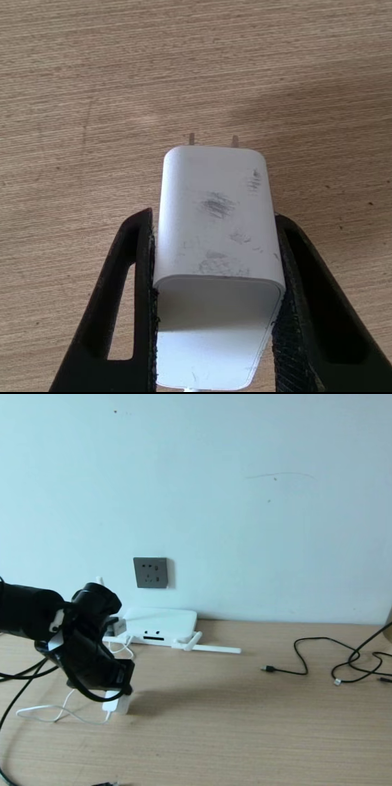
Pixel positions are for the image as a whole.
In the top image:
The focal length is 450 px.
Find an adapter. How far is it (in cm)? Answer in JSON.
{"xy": [214, 212], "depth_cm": 11.3}
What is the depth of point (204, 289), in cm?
10.6
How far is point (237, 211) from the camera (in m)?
0.11
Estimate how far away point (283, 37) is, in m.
0.14
